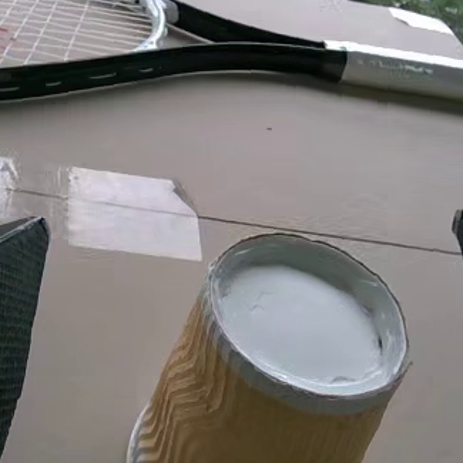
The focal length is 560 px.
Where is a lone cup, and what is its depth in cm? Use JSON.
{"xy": [268, 392], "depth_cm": 12.0}
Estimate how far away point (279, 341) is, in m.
0.129
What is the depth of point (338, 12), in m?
0.596
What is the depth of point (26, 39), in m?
0.382
